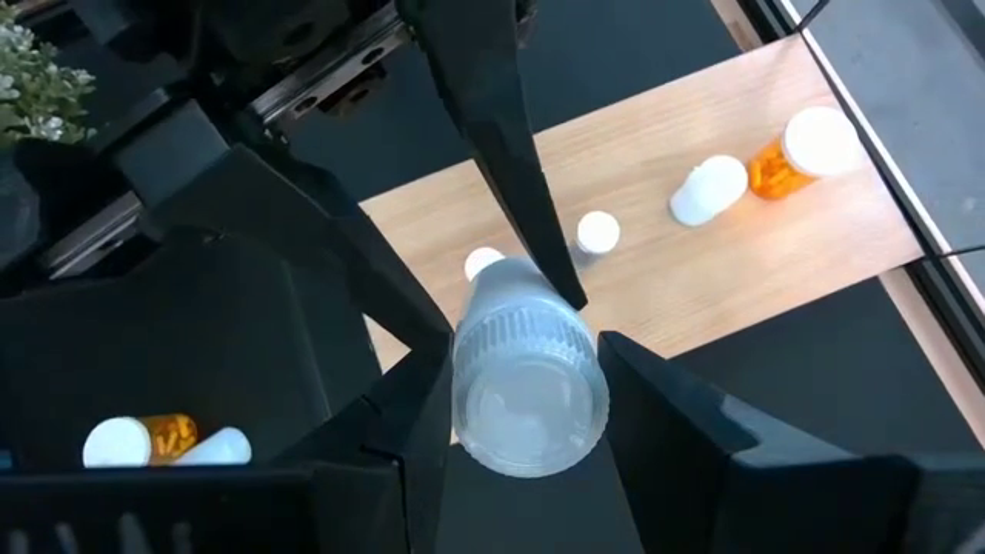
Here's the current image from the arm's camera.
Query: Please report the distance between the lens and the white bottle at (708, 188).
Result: 32.0 cm
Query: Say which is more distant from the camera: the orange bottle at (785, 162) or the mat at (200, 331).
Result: The mat
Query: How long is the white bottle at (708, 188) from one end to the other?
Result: 6.3 cm
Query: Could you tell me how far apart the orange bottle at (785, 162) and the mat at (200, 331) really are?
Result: 47.3 cm
